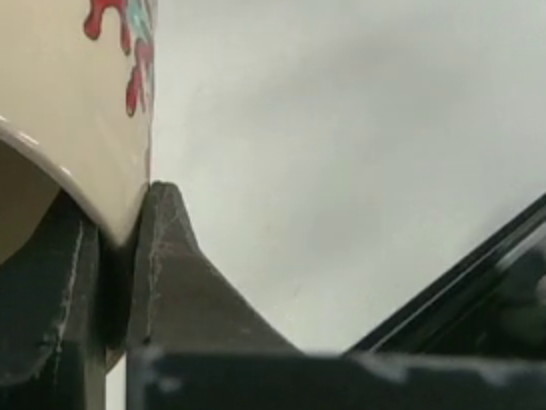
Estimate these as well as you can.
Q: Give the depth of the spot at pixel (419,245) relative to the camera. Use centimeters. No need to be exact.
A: Approx. 63 cm.
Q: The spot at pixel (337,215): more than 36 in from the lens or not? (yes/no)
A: No.
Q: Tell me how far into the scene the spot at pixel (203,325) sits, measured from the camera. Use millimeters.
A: Approx. 82 mm.
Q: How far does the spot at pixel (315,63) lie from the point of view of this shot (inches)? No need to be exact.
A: Approx. 22 in.
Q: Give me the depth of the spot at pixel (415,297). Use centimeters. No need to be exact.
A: Approx. 62 cm.
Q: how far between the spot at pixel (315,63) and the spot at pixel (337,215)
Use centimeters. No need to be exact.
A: Approx. 11 cm.
